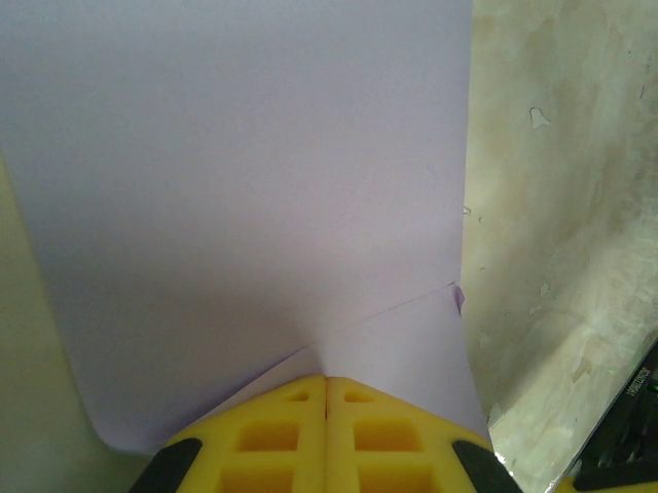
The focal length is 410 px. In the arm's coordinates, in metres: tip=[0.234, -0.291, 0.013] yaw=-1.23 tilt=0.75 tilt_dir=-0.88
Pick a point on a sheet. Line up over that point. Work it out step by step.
Sheet: at (258, 185)
Spot straight below the gripper: (320, 394)
Gap right in the picture ~ -0.019 m
Gap up in the picture ~ 0.049 m
Picture right, in the arm's axes = (cos(yaw), sin(yaw)) = (cos(-1.23), sin(-1.23)) = (0.334, -0.942)
Picture up, in the arm's axes = (-sin(yaw), cos(yaw)) = (0.942, 0.334)
Move = gap right * picture right + gap up * picture up = -0.019 * (0.334, -0.942) + 0.049 * (0.942, 0.334) = (0.040, 0.034) m
Target = tip + move = (0.234, -0.291) + (0.040, 0.034) = (0.274, -0.257) m
Length of the move = sqrt(0.040**2 + 0.034**2) = 0.052 m
Already lined up (within 0.02 m)? 0.052 >= 0.02, so no
